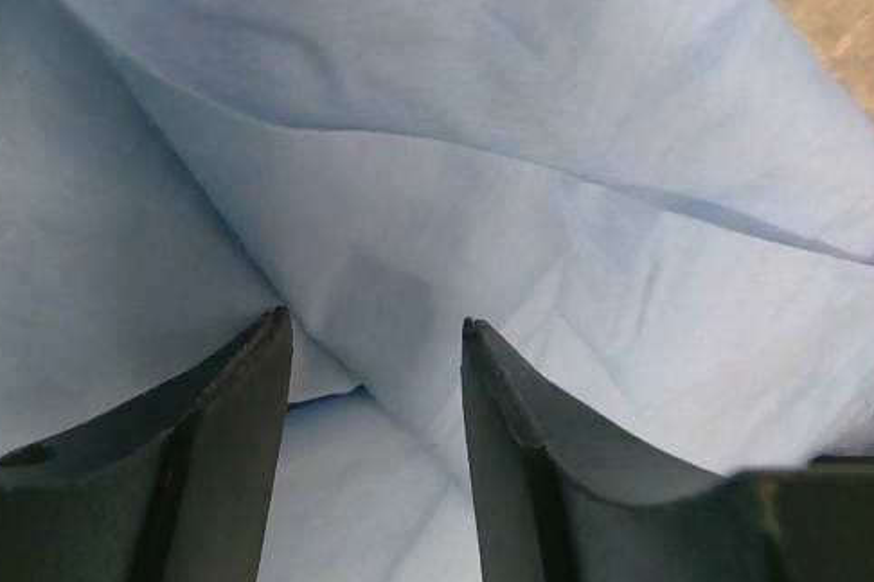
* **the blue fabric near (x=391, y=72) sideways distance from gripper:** right 0.1 in
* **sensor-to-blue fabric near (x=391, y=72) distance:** 6.0 in
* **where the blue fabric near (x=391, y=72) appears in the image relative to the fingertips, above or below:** above
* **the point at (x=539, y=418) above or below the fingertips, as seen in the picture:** below
